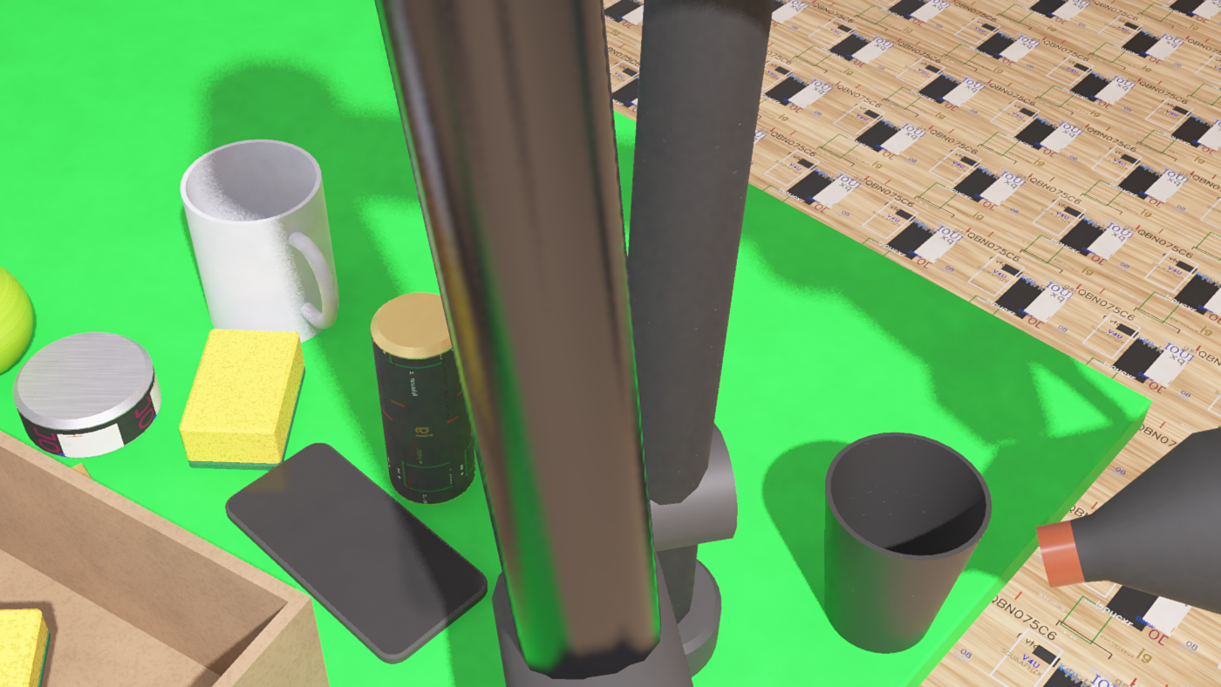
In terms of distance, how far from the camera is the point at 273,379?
0.89m

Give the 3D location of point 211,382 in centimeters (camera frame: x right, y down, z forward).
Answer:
(-24.9, 2.4, 89.2)

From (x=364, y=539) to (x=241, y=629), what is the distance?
0.419 feet

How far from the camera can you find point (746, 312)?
100.4 cm

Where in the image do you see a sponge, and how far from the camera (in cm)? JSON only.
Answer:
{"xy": [243, 400], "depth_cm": 88.1}

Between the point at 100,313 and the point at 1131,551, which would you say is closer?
the point at 1131,551

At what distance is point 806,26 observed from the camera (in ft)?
8.84

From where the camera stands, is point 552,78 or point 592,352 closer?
point 552,78

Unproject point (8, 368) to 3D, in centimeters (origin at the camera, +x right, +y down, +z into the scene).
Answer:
(-39.0, 1.6, 92.7)

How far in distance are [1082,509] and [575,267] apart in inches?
63.18

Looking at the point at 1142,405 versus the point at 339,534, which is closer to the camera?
the point at 339,534

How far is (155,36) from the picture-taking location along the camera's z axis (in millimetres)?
1237

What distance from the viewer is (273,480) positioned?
87.4 cm

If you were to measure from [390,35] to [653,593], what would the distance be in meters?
0.27

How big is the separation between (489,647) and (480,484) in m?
0.12

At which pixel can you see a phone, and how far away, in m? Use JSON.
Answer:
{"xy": [357, 551], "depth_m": 0.837}

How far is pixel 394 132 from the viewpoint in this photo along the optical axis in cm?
114.6

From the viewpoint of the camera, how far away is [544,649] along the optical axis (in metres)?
0.55

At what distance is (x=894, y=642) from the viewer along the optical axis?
79.4 cm
